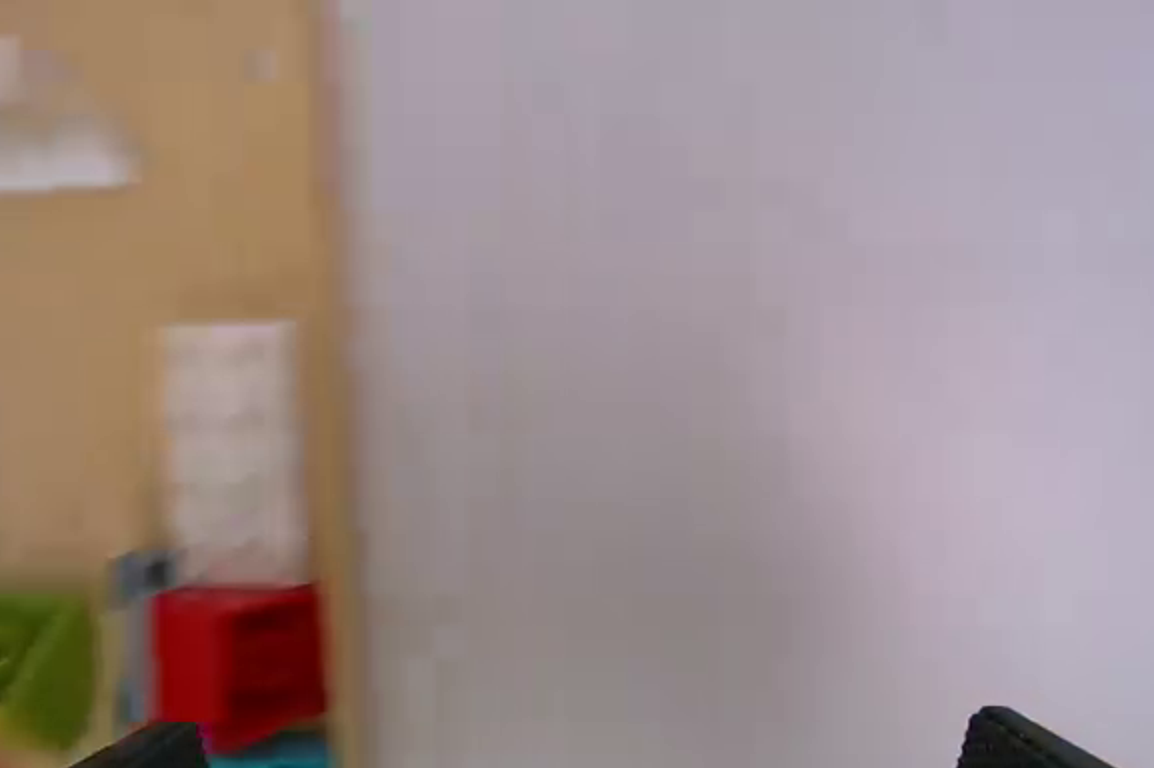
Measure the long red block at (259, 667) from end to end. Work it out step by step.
True span ≈ 3.6 cm
Edges: (155, 671), (320, 665)
Span in the image = √((320 − 155)² + (671 − 665)²) = 165 px
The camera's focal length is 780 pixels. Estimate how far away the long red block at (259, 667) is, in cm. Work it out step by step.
Depth = focal length × true span / span in the image = 780 × 3.6 / 165 = 17.0 cm
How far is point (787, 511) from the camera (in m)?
0.179
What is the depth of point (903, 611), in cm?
17.8
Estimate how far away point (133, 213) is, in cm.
19.2
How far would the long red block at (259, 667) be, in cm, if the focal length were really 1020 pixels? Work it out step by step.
Depth = focal length × true span / span in the image = 1020 × 3.6 / 165 = 22.3 cm
